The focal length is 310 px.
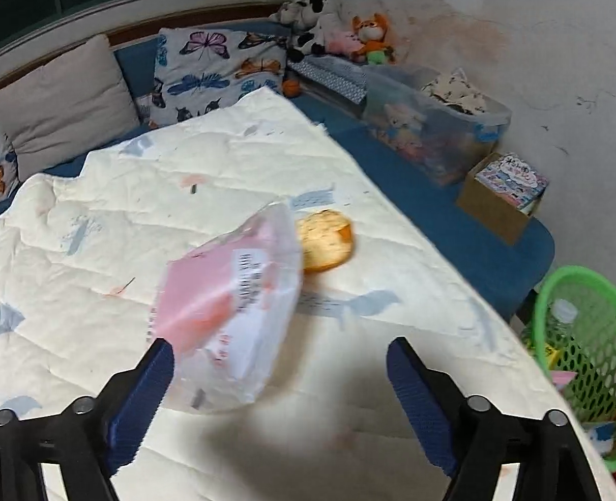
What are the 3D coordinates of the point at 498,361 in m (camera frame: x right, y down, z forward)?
(0.140, 0.078, 0.186)

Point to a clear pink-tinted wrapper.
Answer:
(229, 305)

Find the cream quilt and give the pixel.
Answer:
(116,228)

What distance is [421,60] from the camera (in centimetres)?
97.3

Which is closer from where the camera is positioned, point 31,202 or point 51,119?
point 31,202

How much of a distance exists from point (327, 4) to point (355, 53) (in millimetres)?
304

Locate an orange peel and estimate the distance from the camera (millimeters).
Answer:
[325, 239], 230 millimeters

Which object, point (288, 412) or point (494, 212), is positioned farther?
point (494, 212)

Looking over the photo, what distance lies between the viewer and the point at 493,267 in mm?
657

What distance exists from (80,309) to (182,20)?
1.674 m

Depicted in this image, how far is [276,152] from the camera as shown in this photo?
0.335m

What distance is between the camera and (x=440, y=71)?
3.042ft

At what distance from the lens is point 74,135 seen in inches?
36.76

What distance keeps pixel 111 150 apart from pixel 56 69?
106.3 centimetres

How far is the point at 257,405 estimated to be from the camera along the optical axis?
6.48 inches

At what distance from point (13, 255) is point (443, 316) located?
0.413 m

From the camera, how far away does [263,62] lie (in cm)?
119.1

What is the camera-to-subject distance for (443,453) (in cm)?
6.3

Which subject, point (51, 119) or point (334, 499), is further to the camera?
point (51, 119)

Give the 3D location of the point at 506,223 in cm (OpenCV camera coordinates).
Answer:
(51.6, -7.1, 69.2)
